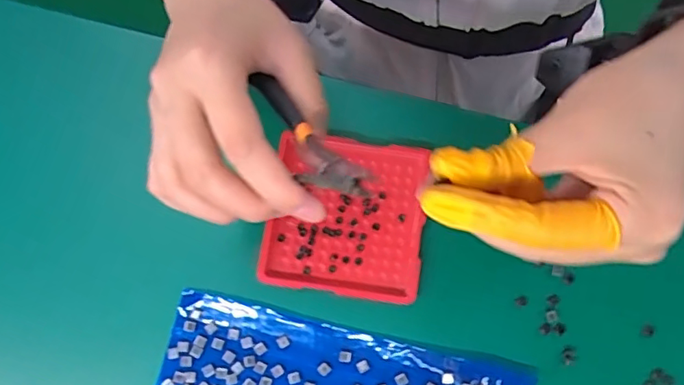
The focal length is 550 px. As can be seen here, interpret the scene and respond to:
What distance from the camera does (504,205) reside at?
20.0 cm

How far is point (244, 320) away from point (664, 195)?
24.7 cm

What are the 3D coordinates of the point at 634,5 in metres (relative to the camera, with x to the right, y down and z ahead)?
(0.294, -0.188, 0.549)

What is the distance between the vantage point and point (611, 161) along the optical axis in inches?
7.99

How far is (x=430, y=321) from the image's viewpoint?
34.3 cm

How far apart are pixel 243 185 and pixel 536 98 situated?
0.37 meters

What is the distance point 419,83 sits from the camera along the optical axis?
49.0 cm

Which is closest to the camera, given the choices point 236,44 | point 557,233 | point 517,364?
point 557,233

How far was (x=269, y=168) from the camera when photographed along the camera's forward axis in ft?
0.72

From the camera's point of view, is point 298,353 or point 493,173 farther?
point 298,353

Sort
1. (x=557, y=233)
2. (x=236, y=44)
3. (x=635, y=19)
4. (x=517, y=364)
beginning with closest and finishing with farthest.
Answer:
(x=557, y=233)
(x=236, y=44)
(x=517, y=364)
(x=635, y=19)

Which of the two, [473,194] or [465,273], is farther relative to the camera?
[465,273]

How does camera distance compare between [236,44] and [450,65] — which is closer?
[236,44]

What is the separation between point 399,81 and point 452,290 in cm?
22.0

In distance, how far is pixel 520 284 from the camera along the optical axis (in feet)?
1.15

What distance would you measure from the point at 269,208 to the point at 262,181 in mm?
17

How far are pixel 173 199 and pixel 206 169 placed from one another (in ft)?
0.10

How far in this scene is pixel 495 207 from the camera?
0.656 ft

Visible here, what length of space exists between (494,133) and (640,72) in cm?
13.4

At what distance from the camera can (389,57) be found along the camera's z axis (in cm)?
48.7

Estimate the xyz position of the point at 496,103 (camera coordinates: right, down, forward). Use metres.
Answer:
(0.145, -0.083, 0.511)

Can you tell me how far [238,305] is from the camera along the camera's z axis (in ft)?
1.14

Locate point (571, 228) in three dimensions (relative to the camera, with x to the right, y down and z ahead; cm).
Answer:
(8.2, 1.3, 19.6)
